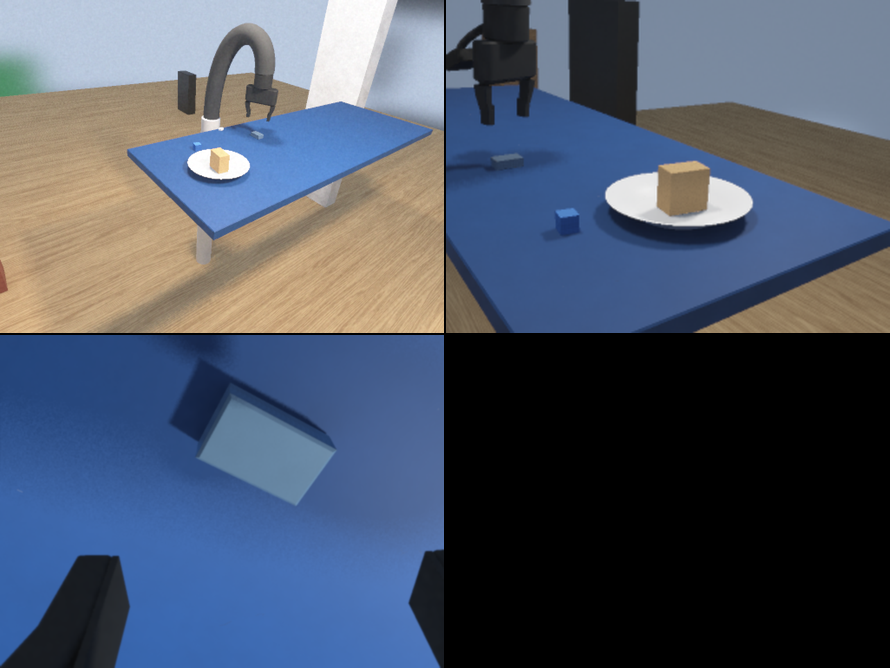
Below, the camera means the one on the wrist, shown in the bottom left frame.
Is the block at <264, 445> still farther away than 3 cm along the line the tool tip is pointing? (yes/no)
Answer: yes
